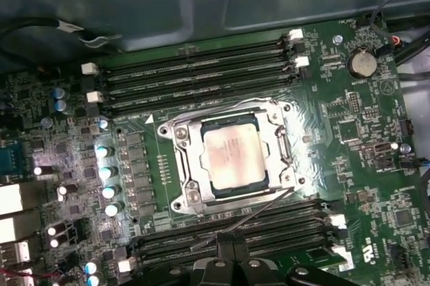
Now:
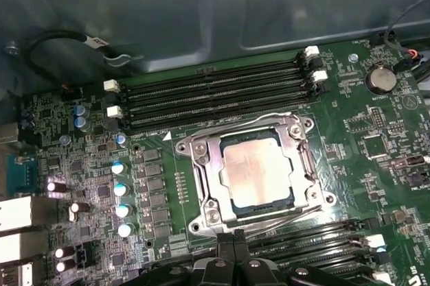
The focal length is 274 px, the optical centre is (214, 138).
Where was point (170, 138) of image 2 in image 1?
[152, 121]
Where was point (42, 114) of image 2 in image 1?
[21, 95]
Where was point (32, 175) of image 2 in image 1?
[17, 158]
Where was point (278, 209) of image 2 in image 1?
[254, 190]
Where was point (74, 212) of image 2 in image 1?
[62, 195]
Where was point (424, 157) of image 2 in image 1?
[391, 144]
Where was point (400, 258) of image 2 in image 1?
[358, 231]
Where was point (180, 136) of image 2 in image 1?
[162, 119]
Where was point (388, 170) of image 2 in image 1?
[358, 154]
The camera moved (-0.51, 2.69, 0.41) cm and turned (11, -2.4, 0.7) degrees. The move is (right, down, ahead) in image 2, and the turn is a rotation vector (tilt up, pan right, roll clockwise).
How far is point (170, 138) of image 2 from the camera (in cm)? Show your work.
Same point in image 1: (152, 121)
Lens distortion: small
With the camera's turn undone = (152, 121) rotated by (-11, 2.4, -0.7) degrees = (164, 174)
Parallax in y = 174 - 138 = 36 px
Pixels from centre = 174 - 138 = 36 px
Depth = (focal length * move down - pixels from centre * move ahead) / parallax = (274 * 2.69 - 36 * 0.41) / 36 = (737.06 - 14.76) / 36 = 722.3 / 36 = 20.1 cm
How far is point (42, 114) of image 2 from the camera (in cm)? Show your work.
Same point in image 1: (21, 95)
Lens distortion: small
With the camera's turn undone = (21, 95) rotated by (-11, 2.4, -0.7) degrees = (39, 151)
Parallax in y = 151 - 114 = 37 px
Pixels from centre = 151 - 138 = 13 px
Depth = (focal length * move down - pixels from centre * move ahead) / parallax = (274 * 2.69 - 13 * 0.41) / 37 = (737.06 - 5.33) / 37 = 731.73 / 37 = 19.8 cm
